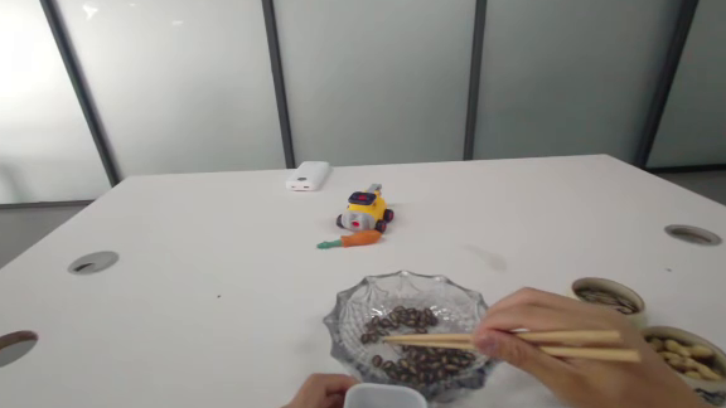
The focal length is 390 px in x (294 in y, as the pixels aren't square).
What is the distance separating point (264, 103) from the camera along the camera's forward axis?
191.7cm

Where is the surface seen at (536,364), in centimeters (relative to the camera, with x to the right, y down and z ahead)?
(10.8, 12.9, 28.6)

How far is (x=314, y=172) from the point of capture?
0.91 meters

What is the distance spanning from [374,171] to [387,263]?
0.41 meters

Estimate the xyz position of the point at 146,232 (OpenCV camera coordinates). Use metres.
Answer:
(-0.391, 0.065, 0.713)

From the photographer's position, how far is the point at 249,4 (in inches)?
61.82

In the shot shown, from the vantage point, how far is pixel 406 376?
44.0cm

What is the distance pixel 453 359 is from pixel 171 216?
58.4 centimetres

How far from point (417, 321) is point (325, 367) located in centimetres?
12.0

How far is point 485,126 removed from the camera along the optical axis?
220.9 centimetres

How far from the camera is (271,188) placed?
2.796ft

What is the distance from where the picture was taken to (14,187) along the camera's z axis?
252.8cm

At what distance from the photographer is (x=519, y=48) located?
6.078 feet

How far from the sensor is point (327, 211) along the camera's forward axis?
29.88 inches

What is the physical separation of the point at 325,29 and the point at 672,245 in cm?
169.5

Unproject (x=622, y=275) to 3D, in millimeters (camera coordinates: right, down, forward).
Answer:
(345, 119, 583)
